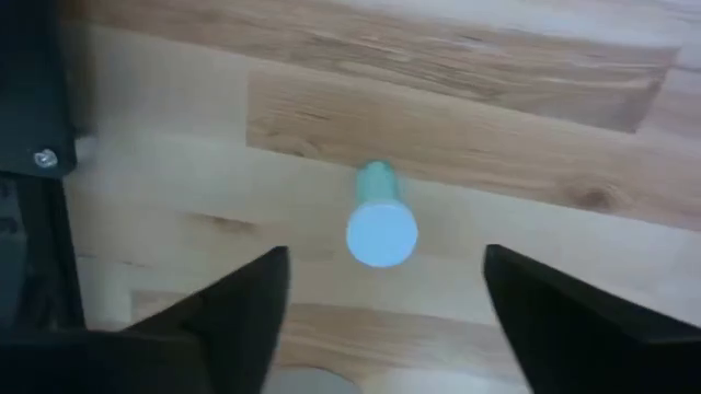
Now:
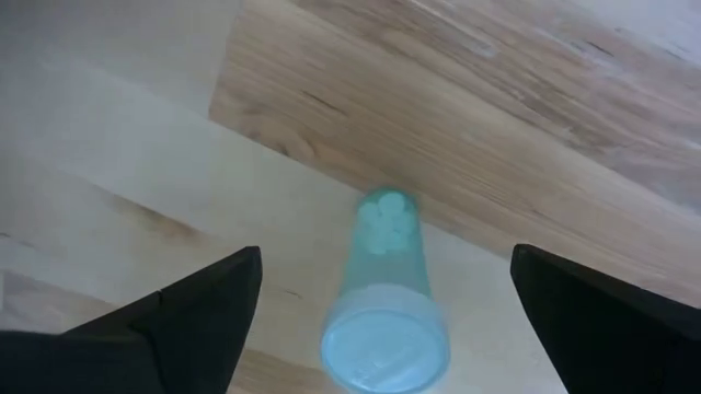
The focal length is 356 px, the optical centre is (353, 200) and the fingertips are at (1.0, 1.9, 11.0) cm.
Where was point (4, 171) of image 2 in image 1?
[119, 215]
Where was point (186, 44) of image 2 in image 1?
[222, 103]
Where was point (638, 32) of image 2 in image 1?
[490, 23]
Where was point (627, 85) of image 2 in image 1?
[496, 55]
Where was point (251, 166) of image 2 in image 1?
[279, 170]
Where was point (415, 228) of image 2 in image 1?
[394, 181]
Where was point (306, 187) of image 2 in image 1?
[318, 174]
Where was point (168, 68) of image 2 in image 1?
[214, 120]
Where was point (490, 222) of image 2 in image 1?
[443, 164]
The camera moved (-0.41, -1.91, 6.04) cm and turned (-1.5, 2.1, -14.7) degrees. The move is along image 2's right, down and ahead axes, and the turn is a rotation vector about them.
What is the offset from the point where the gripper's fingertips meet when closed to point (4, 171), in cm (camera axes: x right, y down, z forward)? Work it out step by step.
Same point in image 1: (119, 215)
Lens distortion: small
Without the rotation = (119, 215) rotated by (1.5, -2.1, 14.7) degrees = (105, 143)
Parallax in x = 105 − 4 = 101 px
Pixels from centre = 105 − 353 = -248 px
Depth = (focal length × move right − pixels from centre × move ahead) ÷ parallax = (356 × (-0.41) − (-248) × 6.04) ÷ 101 = (-145.96 − (-1497.92)) ÷ 101 = 1351.96 ÷ 101 = 13.4 cm
Right of the camera ≈ -13.3 cm
Down from the camera ≈ -1.1 cm
From the fingertips = (right, down, depth) − fingertips = (-13.3, -1.1, 13.4) − (1.0, 1.9, 11.0) = (-14.3, -3.0, 2.4) cm
Between the fingers? no
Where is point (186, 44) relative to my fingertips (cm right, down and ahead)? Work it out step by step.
Same point in image 1: (222, 103)
Lens distortion: small
Without the rotation = (222, 103) rotated by (1.5, -2.1, 14.7) degrees = (237, 59)
Parallax in x = 237 − 186 = 51 px
Pixels from centre = 237 − 353 = -116 px
Depth = (focal length × move right − pixels from centre × move ahead) ÷ parallax = (356 × (-0.41) − (-116) × 6.04) ÷ 51 = (-145.96 − (-700.64)) ÷ 51 = 554.68 ÷ 51 = 10.9 cm
Right of the camera = (x − centre x) × depth ÷ focal length = (186 − 353) × 10.9 ÷ 356 = -5.1 cm
Down from the camera = (y − centre y) × depth ÷ focal length = (44 − 200) × 10.9 ÷ 356 = -4.8 cm
From the fingertips = (right, down, depth) − fingertips = (-5.1, -4.8, 10.9) − (1.0, 1.9, 11.0) = (-6.1, -6.7, -0.1) cm
Between the fingers? no
